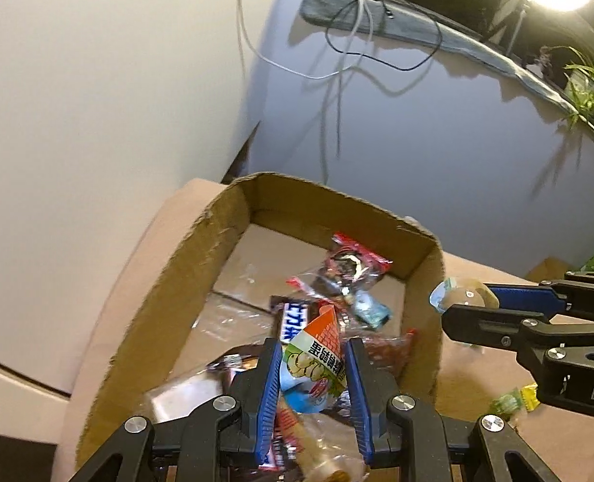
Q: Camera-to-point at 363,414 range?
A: 6.9 centimetres
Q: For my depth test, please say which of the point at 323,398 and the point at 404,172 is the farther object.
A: The point at 404,172
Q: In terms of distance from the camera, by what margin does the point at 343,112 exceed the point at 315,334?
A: 46.8 centimetres
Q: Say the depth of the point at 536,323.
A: 8.8 centimetres
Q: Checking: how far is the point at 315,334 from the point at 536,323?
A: 9.2 centimetres
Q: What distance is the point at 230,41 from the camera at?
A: 31.6 centimetres
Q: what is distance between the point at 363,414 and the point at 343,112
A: 60.1 centimetres
